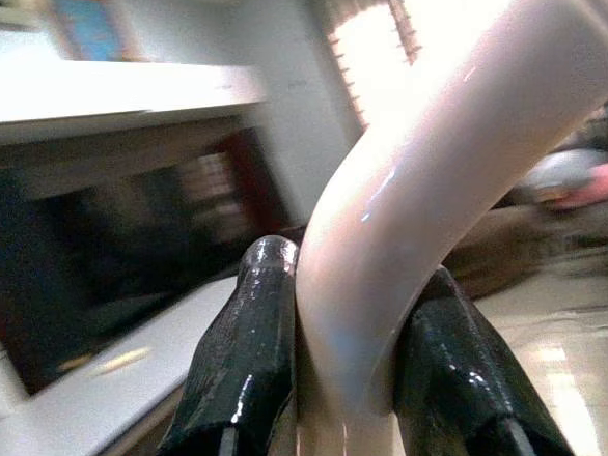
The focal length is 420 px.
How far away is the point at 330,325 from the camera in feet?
0.222

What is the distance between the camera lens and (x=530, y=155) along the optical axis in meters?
0.062

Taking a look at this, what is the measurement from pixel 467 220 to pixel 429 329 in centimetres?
1.7

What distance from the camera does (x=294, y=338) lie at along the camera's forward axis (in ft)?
0.215

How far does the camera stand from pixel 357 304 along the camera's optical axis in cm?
6.5

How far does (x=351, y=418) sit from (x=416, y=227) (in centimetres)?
3.7

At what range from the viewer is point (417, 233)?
61mm

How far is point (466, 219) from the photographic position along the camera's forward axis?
0.063 m

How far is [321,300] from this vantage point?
6.7 cm

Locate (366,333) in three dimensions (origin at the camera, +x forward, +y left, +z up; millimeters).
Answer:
(67, -10, -17)

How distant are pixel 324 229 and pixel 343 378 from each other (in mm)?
25

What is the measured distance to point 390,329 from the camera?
0.218 feet

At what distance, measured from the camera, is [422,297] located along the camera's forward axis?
67 millimetres

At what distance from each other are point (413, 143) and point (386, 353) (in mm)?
34

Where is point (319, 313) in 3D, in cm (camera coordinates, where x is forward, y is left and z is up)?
(6.8, -0.2, -1.4)

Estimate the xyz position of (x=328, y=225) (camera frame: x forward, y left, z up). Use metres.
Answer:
(0.068, -0.004, 0.000)
